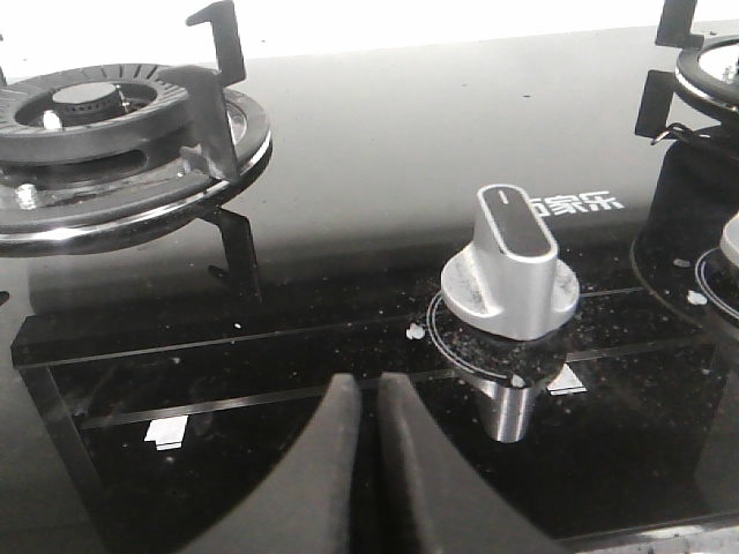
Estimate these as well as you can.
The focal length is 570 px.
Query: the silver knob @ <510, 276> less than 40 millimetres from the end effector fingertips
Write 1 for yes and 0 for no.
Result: 0
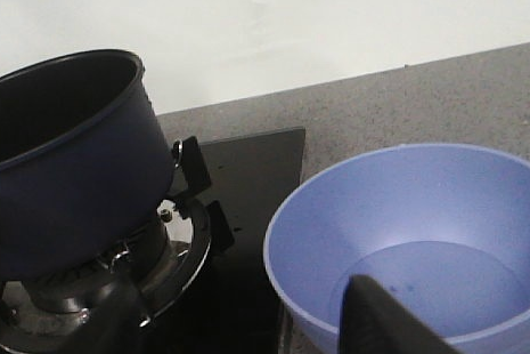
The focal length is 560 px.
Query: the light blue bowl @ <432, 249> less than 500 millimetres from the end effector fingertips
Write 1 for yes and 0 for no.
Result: 1
